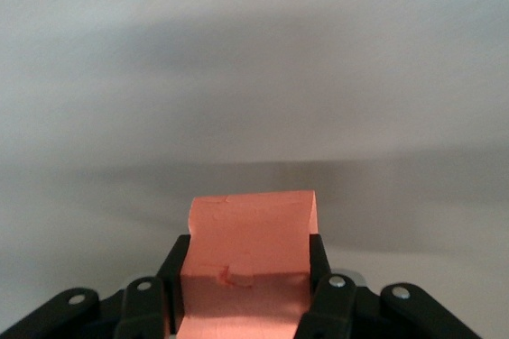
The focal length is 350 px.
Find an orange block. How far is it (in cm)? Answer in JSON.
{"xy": [245, 271], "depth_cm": 12.6}
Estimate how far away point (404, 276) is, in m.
0.242
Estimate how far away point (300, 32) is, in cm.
20.4
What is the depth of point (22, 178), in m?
0.277
